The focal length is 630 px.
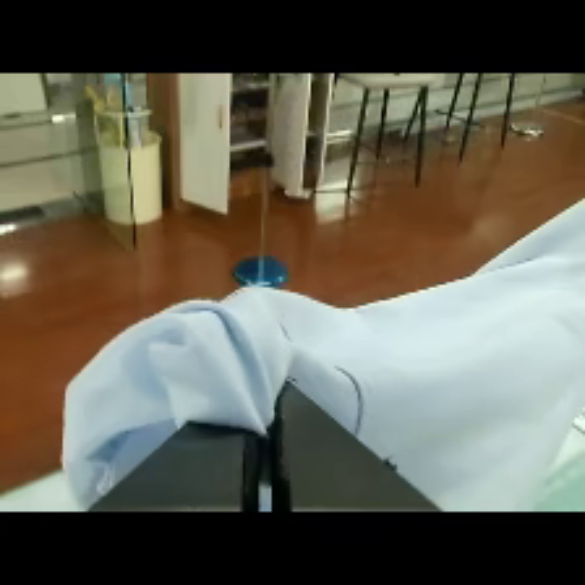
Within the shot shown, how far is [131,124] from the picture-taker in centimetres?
232.4

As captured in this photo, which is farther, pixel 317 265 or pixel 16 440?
pixel 317 265

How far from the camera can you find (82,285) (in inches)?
83.45

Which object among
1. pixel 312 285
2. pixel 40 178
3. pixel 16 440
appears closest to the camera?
pixel 16 440

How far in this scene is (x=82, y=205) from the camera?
8.669ft

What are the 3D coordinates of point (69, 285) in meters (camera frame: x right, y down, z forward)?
(-0.685, -0.057, 2.115)

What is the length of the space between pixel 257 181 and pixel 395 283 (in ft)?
2.899

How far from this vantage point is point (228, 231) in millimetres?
2505

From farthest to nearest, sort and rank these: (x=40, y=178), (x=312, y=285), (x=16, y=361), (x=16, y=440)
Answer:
(x=40, y=178) → (x=312, y=285) → (x=16, y=361) → (x=16, y=440)

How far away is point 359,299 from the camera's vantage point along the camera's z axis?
213.7cm

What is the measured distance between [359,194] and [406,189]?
0.253m

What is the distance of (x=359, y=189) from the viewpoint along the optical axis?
2925 millimetres

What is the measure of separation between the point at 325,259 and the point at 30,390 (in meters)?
1.152

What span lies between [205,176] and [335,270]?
0.673 m

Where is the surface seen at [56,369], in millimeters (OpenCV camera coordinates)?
(-604, 187, 1751)

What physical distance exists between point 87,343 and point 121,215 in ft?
2.467

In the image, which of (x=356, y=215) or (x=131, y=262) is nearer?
(x=131, y=262)

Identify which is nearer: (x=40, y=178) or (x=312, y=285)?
(x=312, y=285)

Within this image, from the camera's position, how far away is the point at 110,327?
75.91 inches

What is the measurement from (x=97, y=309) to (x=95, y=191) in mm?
742

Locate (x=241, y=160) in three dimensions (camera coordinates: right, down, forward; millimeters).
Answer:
(-133, -612, 2698)

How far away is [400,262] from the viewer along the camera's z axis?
2.373m

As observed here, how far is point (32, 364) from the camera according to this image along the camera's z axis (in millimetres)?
1764
